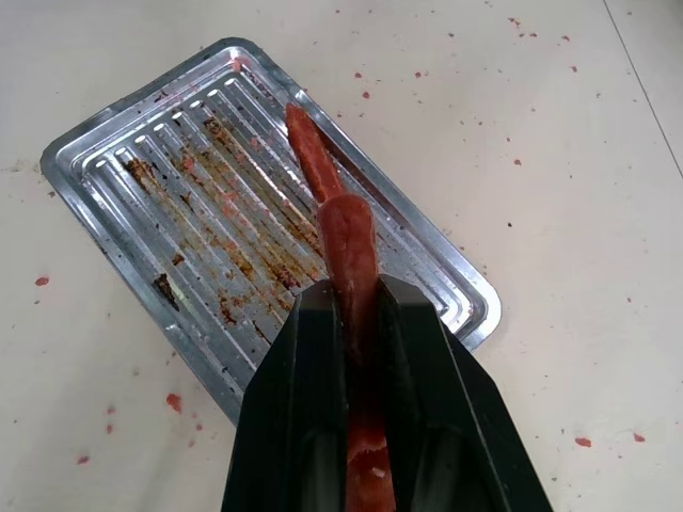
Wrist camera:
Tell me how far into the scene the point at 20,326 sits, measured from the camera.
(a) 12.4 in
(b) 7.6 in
b
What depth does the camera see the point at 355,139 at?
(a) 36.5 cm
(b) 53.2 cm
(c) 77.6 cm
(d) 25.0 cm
d
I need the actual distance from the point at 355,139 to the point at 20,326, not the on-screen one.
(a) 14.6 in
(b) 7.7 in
b
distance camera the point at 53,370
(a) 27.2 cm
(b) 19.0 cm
b
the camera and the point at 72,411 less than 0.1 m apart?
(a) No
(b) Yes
a
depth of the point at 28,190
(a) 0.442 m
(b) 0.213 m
b
